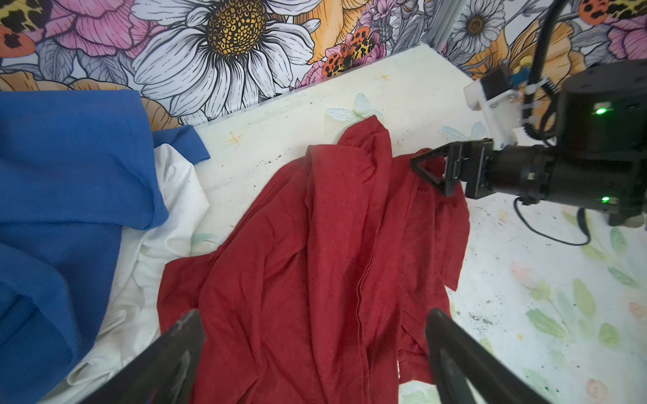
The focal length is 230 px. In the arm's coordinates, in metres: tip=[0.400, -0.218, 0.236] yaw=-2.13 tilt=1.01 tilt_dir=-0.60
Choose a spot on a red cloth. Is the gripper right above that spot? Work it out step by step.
Red cloth: pixel (317, 289)
Spot straight below the gripper: (302, 337)
Error right in the picture ≈ 0.019 m
Error up in the picture ≈ 0.049 m
Picture right, in the arm's axes = (cos(yaw), sin(yaw)) = (cos(-2.13), sin(-2.13)) = (-0.531, -0.848)
Picture up, in the arm's axes = (-sin(yaw), cos(yaw)) = (0.848, -0.531)
Move = error right × picture right + error up × picture up = 0.019 × (-0.531, -0.848) + 0.049 × (0.848, -0.531) = (0.031, -0.042) m
Goal = tip + move = (0.400, -0.218) + (0.031, -0.042) = (0.431, -0.260) m
Length of the move = √(0.031² + (-0.042)²) = 0.052 m
Lined up (within 0.02 m)? 0.052 ≥ 0.02, so no
